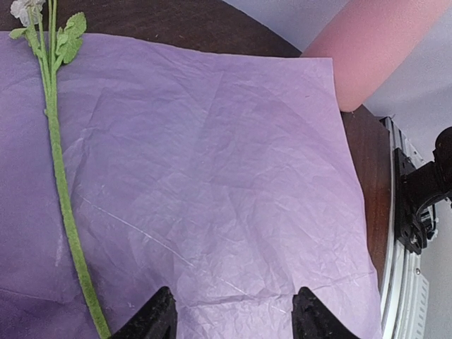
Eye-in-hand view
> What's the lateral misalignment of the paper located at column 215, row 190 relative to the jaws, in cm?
Close to 1.4 cm to the left.
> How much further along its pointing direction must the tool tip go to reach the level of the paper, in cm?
Around 9.7 cm to go.
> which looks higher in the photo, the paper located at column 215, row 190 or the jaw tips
The paper located at column 215, row 190 is higher in the photo.
